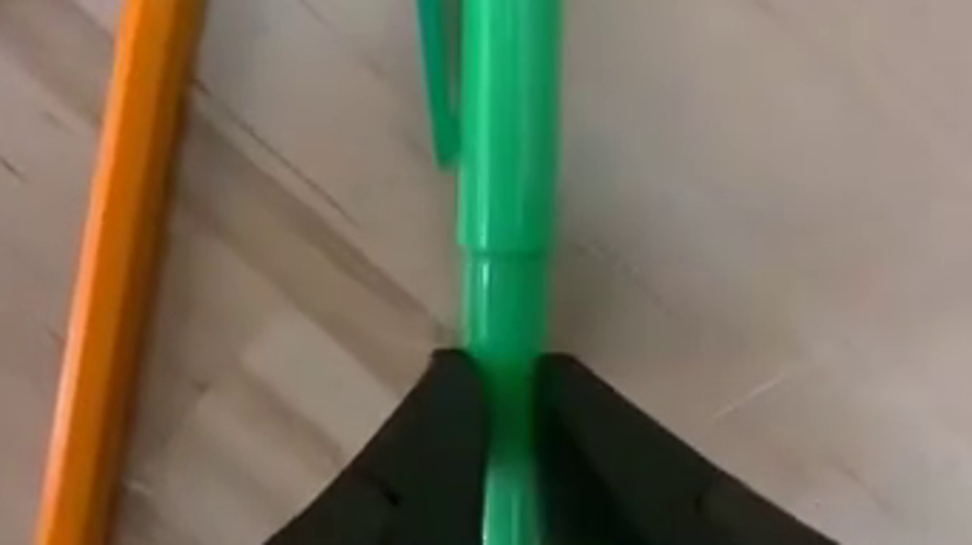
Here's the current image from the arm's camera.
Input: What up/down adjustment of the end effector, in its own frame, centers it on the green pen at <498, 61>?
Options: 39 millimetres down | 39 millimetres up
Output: 39 millimetres up
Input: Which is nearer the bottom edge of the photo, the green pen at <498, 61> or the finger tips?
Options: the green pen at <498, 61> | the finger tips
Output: the finger tips
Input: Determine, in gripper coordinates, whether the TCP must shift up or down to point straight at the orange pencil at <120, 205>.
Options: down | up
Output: up
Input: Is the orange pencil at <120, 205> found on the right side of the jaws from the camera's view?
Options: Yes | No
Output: No
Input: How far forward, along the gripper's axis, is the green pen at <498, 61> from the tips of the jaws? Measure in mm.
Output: 8 millimetres
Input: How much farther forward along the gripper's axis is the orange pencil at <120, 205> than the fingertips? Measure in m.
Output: 0.005 metres
